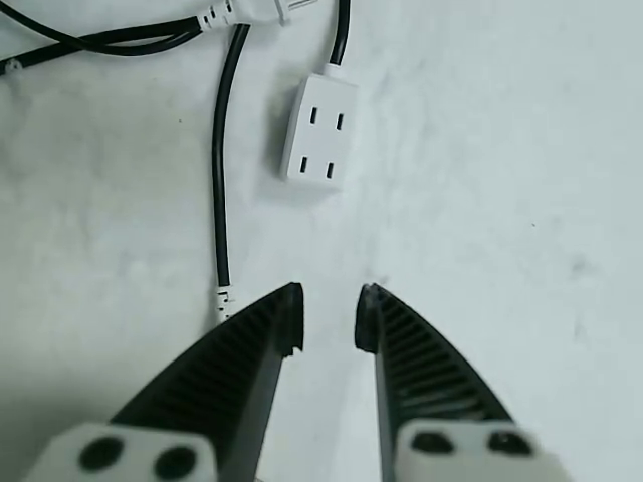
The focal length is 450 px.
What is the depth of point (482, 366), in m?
0.246
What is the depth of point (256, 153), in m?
0.215
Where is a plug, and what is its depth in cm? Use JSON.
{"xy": [319, 136], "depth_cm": 19.8}
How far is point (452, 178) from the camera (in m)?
0.232
